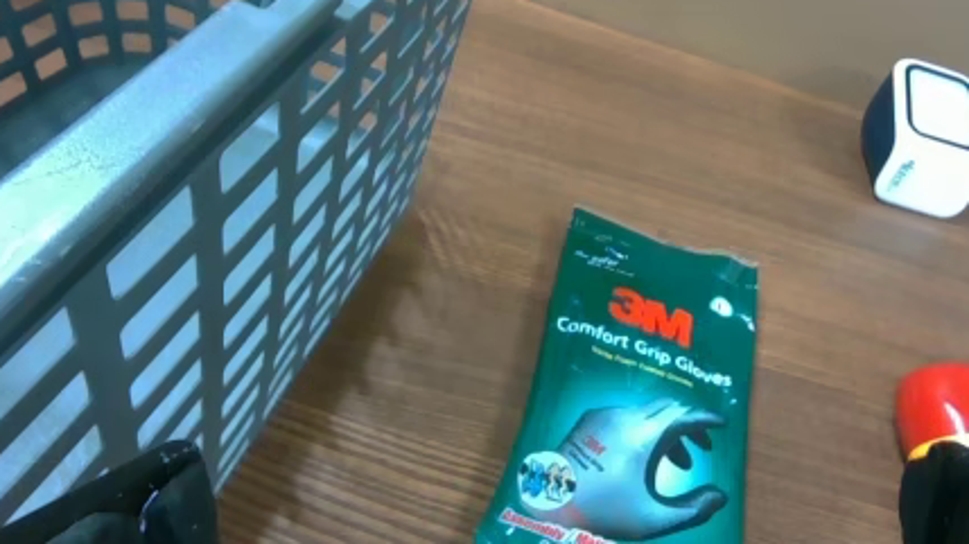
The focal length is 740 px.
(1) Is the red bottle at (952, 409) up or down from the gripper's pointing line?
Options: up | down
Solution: down
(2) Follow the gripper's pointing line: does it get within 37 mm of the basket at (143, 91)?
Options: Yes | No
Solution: No
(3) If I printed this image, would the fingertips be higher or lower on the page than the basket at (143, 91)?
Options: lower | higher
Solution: lower
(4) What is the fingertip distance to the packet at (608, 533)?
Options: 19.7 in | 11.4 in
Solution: 11.4 in
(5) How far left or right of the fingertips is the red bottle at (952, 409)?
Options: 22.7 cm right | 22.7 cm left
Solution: 22.7 cm right
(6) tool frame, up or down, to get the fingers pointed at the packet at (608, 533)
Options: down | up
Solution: down
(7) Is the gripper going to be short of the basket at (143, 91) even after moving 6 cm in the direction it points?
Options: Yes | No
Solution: No
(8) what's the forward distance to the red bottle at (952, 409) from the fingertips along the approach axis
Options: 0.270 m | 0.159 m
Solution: 0.270 m
